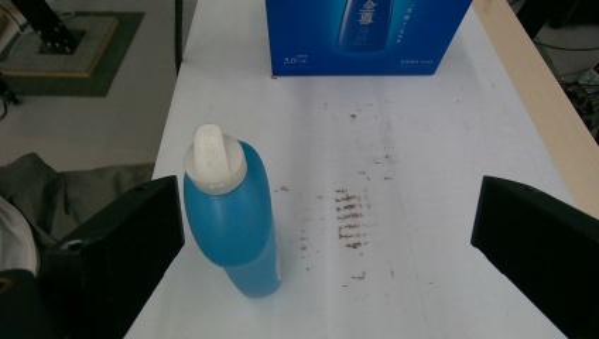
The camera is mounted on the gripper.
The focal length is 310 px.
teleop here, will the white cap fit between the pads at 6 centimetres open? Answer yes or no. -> yes
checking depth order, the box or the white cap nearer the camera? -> the white cap
